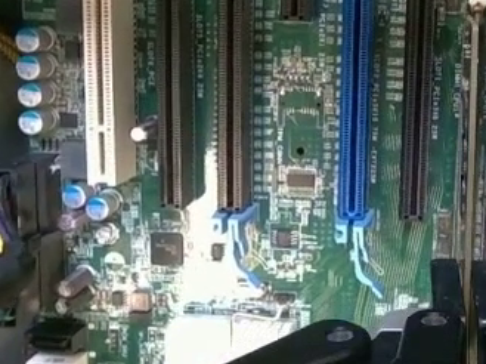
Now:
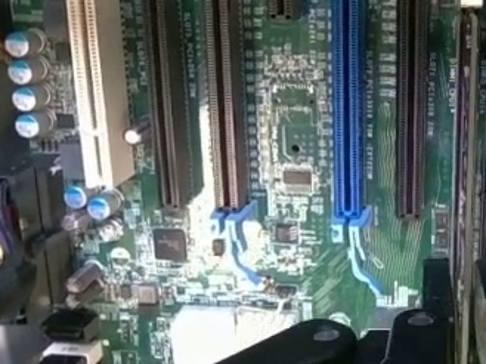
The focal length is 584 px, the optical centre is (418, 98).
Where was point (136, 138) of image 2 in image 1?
[142, 135]
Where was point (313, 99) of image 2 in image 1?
[320, 102]
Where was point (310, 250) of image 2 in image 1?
[311, 256]
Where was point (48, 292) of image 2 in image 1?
[38, 295]
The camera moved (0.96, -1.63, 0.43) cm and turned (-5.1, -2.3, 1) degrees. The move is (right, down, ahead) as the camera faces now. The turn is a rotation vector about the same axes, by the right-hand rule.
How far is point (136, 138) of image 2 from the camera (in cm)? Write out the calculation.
Same point in image 1: (142, 135)
Lens distortion: small
Without the rotation = (142, 135) rotated by (5.1, 2.3, -1) degrees = (171, 87)
Parallax in y = 87 − 138 = -51 px
Pixels from centre = 87 − 98 = -11 px
Depth = (focal length × move down − pixels from centre × move ahead) ÷ parallax = (584 × (-1.63) − (-11) × 0.43) ÷ (-51) = (-951.92 − (-4.73)) ÷ (-51) = -947.19 ÷ (-51) = 18.6 cm
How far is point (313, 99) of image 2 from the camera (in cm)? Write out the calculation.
Same point in image 1: (320, 102)
Lens distortion: small
Without the rotation = (320, 102) rotated by (5.1, 2.3, -1) degrees = (343, 52)
Parallax in y = 52 − 99 = -47 px
Pixels from centre = 52 − 98 = -46 px
Depth = (focal length × move down − pixels from centre × move ahead) ÷ parallax = (584 × (-1.63) − (-46) × 0.43) ÷ (-47) = (-951.92 − (-19.78)) ÷ (-47) = -932.14 ÷ (-47) = 19.8 cm
